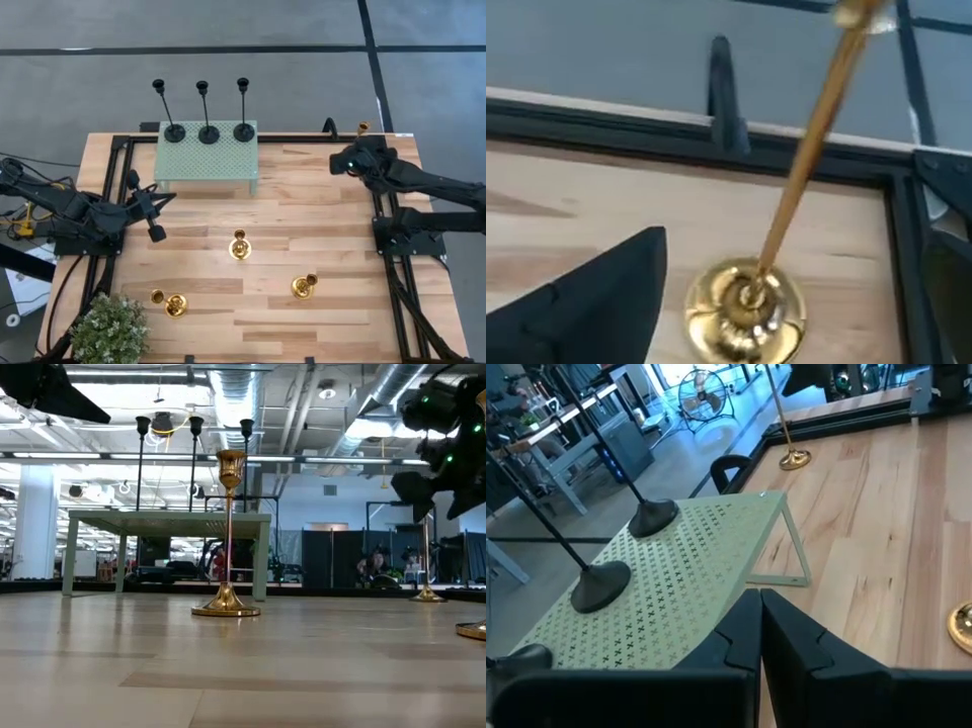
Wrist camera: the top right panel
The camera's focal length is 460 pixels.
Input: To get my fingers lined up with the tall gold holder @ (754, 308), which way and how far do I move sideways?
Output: Left 1.1 centimeters.
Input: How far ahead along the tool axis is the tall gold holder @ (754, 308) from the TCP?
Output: 10.8 centimeters.
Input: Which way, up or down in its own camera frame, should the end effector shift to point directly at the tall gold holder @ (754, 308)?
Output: Down.
